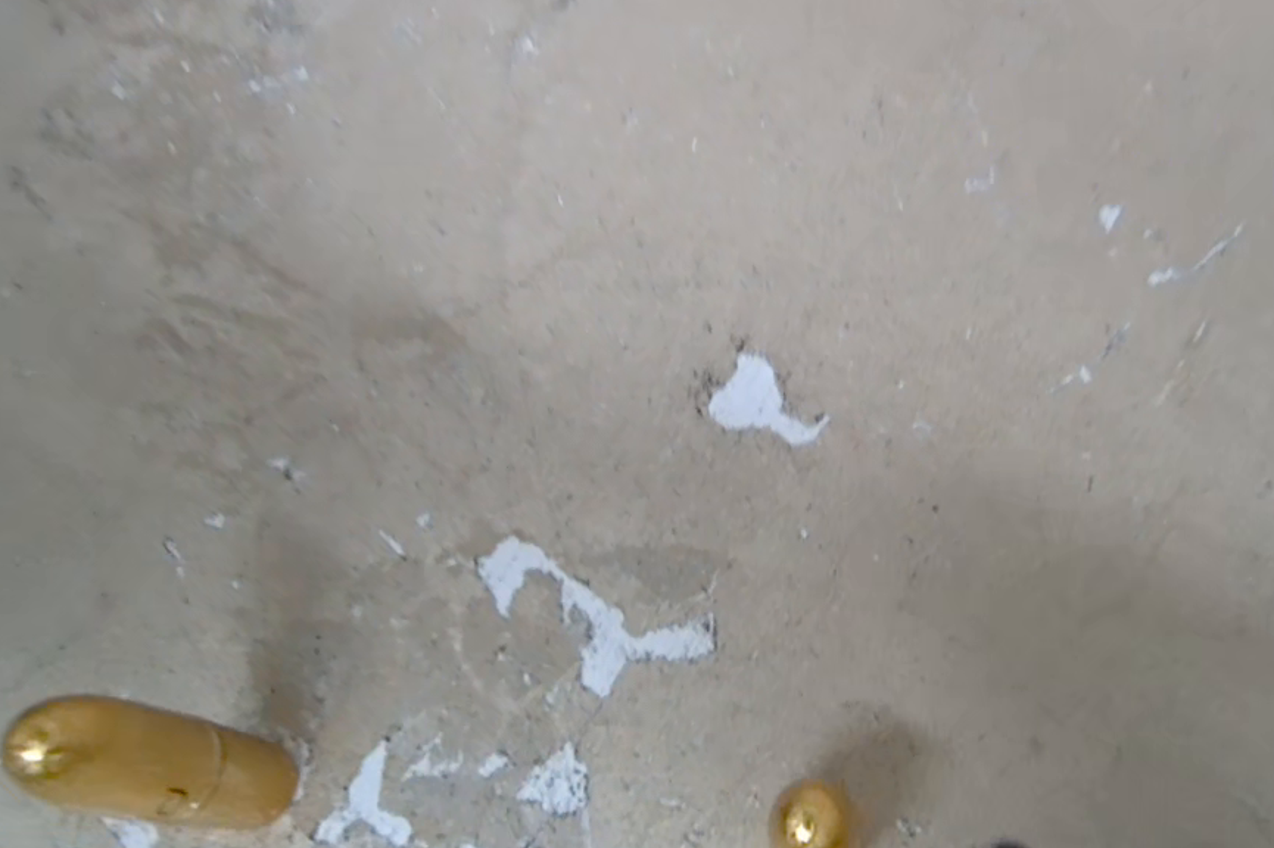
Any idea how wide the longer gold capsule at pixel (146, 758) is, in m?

~0.020m

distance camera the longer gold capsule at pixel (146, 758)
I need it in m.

~0.182m

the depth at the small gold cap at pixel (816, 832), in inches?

~7.2in

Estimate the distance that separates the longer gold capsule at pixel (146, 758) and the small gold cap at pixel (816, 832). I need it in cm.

~12.4cm

